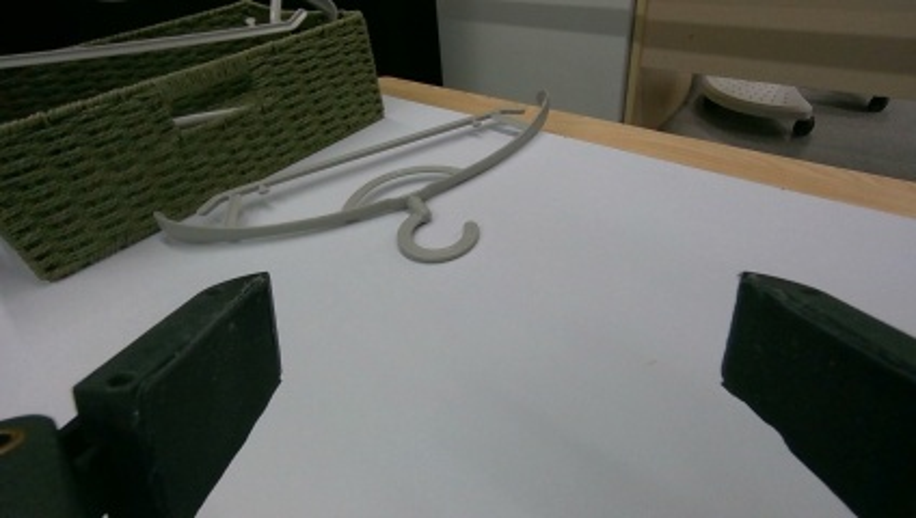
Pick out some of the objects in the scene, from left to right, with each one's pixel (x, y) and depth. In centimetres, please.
green woven basket: [89, 150]; 36.9 cm
gray plastic hanger: [355, 210]; 40.1 cm
office chair base: [739, 96]; 164.6 cm

